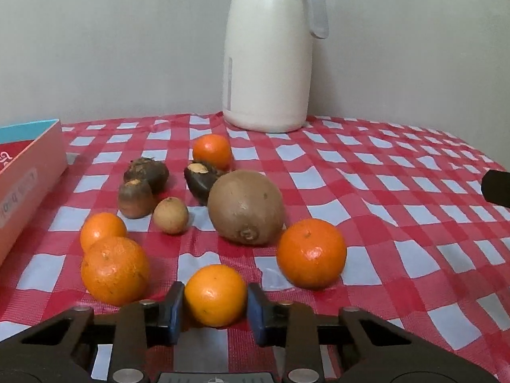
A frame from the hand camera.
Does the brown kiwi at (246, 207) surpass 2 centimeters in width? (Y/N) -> Y
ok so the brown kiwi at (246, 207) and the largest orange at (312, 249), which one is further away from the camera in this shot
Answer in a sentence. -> Between the brown kiwi at (246, 207) and the largest orange at (312, 249), the one lying at greater depth is the brown kiwi.
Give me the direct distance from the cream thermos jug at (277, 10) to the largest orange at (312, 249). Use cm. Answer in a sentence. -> The direct distance between the cream thermos jug at (277, 10) and the largest orange at (312, 249) works out to 31.9 centimeters.
